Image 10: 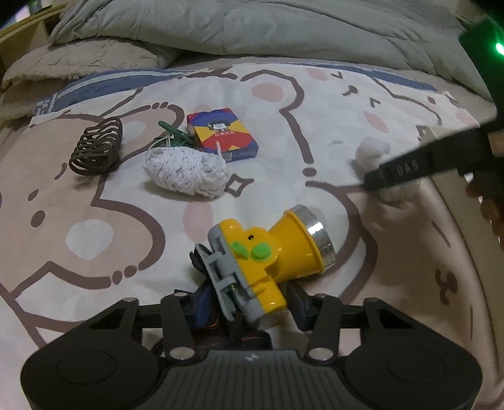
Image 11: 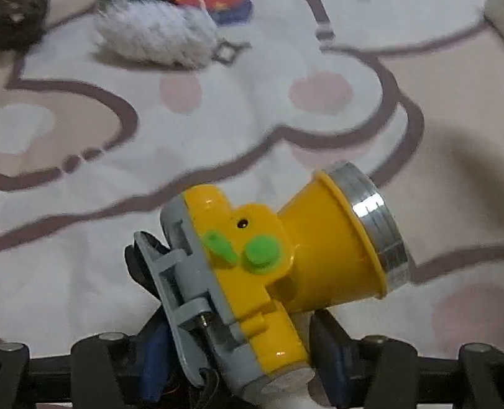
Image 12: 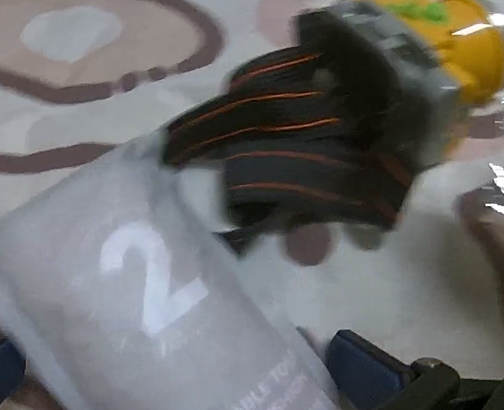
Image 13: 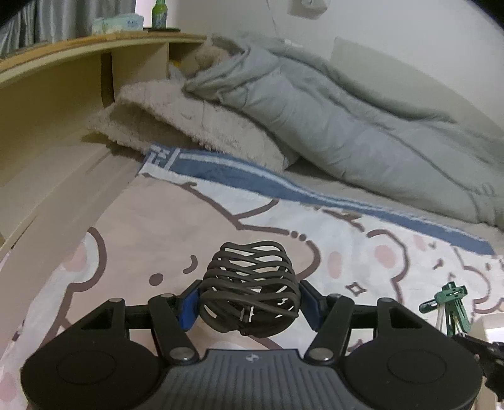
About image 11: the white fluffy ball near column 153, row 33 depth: 0.289m
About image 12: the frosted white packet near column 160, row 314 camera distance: 0.123m
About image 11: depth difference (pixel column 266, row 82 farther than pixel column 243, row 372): 0.186m
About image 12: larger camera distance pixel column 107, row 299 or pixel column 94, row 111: pixel column 94, row 111
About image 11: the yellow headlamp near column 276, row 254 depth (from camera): 0.127m
